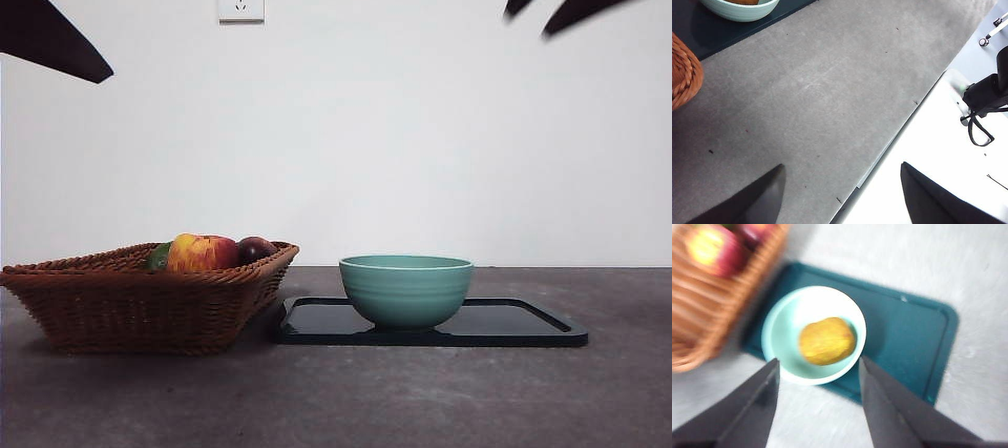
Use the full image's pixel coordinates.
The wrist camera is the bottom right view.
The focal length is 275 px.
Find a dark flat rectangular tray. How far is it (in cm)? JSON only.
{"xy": [905, 338], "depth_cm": 35.8}
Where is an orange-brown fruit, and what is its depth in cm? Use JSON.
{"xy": [827, 341], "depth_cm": 32.9}
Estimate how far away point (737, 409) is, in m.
0.08
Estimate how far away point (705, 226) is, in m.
0.44
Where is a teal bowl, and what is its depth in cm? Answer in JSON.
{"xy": [781, 331], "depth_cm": 35.7}
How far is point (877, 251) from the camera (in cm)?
43.5
